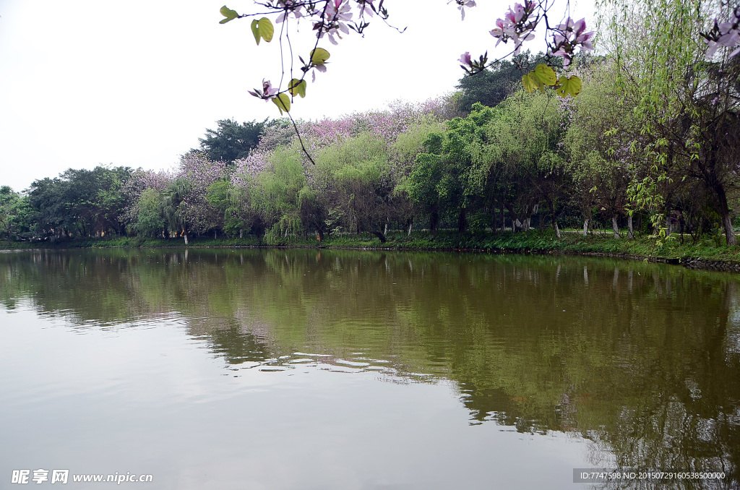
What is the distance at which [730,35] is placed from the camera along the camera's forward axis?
208 cm

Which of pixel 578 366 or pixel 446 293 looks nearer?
pixel 578 366

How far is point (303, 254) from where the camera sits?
32.4m

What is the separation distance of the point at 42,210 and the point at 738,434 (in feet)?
215

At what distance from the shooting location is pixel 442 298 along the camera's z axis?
1173 centimetres

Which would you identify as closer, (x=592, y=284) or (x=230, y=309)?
(x=230, y=309)

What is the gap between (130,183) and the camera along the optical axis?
55406 mm

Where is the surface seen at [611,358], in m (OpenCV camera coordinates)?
(3.06, 1.44, 6.43)

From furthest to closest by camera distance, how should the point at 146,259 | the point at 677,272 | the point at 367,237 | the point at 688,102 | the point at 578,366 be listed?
the point at 367,237 > the point at 146,259 > the point at 677,272 > the point at 688,102 > the point at 578,366

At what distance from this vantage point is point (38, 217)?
56.2 meters

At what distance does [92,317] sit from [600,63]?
22.9 metres

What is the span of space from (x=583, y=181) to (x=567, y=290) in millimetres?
13061

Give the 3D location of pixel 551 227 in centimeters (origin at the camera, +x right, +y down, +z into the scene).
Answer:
(1053, -103, 2956)

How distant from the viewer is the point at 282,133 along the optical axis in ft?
165

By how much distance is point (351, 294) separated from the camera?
1267cm

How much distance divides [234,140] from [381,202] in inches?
1203

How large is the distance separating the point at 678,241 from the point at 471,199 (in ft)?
42.5

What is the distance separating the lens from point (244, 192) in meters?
40.3

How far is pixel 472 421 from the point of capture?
466 cm

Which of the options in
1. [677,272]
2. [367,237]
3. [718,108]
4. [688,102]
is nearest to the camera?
[688,102]

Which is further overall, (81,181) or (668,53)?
(81,181)

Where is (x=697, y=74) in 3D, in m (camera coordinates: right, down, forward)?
(7.03, -3.66, 10.92)

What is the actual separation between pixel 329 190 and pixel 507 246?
1268 centimetres
